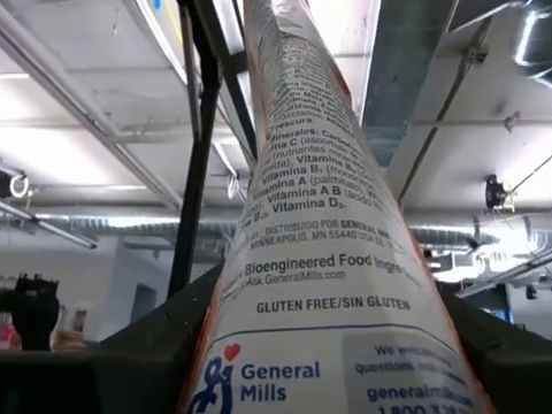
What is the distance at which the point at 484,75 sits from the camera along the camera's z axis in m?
2.000

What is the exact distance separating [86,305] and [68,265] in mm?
583

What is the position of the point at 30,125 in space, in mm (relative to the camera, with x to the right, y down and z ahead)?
(-1985, -655, 2971)

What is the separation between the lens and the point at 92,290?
4.375 m

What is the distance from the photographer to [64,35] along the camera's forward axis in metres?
2.174

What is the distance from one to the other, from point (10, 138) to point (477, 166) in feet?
12.435

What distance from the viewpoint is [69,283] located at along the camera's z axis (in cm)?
440.4

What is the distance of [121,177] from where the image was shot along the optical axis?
3.610 meters

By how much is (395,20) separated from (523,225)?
8.130 ft

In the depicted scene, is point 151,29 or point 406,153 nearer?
point 151,29

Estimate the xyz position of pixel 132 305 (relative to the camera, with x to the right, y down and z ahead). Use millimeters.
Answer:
(-1807, 1240, 4654)

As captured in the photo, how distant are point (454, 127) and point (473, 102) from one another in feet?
0.715

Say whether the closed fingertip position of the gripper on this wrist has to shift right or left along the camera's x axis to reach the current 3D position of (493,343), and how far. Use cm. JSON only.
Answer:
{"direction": "right", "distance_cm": 2.7}

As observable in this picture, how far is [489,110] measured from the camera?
7.340ft

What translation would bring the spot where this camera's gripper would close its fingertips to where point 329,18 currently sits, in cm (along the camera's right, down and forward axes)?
(24.4, -91.1, 166.4)

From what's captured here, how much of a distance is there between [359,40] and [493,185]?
174.4 centimetres

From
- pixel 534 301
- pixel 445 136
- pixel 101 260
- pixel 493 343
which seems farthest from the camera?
pixel 101 260

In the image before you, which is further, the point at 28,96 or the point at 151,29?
the point at 28,96

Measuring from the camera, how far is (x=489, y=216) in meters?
3.236

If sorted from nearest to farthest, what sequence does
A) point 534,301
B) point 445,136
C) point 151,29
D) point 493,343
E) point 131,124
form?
point 493,343
point 151,29
point 445,136
point 131,124
point 534,301

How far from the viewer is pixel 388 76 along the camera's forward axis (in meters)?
1.727

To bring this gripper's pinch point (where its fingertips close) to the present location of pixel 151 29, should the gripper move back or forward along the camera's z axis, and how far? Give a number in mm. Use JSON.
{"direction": "forward", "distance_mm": 1932}

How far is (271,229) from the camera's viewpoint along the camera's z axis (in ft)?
0.237

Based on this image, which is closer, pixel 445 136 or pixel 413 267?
pixel 413 267

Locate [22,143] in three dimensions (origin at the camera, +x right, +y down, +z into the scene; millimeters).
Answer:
(-2208, -556, 3197)

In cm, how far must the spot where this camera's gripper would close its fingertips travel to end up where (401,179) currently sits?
303.3

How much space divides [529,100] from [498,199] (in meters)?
0.978
